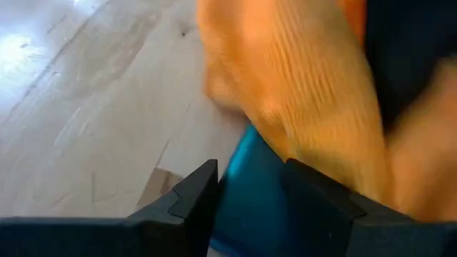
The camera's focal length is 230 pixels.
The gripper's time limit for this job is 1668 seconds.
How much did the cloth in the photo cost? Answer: I can't tell the cloth's price from a photo.
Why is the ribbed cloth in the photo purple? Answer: The ribbed cloth isn't purple; it's orange.
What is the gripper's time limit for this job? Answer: The time limit for this job is 1668 seconds.
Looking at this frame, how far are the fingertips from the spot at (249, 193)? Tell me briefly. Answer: Roughly 1.6cm.
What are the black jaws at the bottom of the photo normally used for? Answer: Gripping and holding objects
